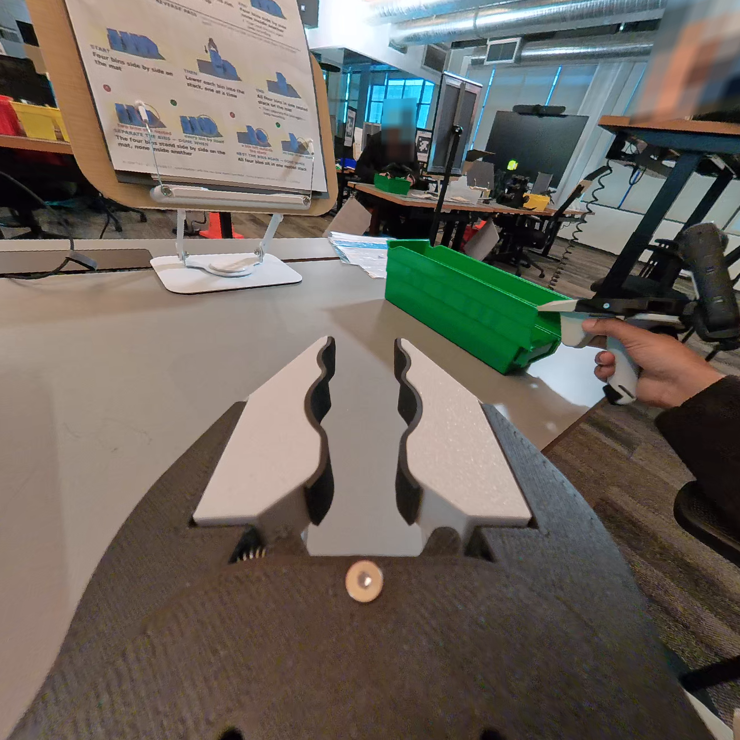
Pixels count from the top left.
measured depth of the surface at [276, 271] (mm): 595
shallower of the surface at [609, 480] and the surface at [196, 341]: surface at [196, 341]
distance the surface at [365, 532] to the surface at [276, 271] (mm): 514
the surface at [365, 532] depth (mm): 222
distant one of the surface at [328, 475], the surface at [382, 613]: surface at [328, 475]
